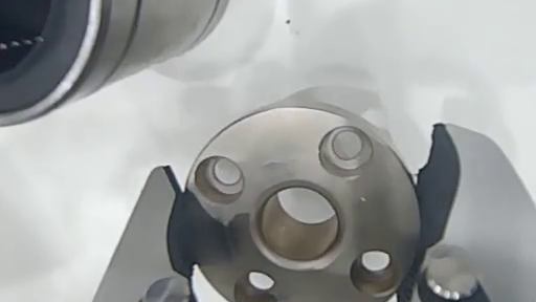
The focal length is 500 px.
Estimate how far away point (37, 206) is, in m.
0.170
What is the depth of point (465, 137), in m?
0.107
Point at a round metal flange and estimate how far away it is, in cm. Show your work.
Pixel: (309, 164)
Edge pixels: (226, 228), (415, 197)
Span in the image = √((415 − 226)² + (228 − 197)²) = 192 px
Actual span ≈ 4.3 cm
Distance = focal length × actual span ÷ span in the image = 500 × 4.3 ÷ 192 = 11.2 cm
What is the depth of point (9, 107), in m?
0.078
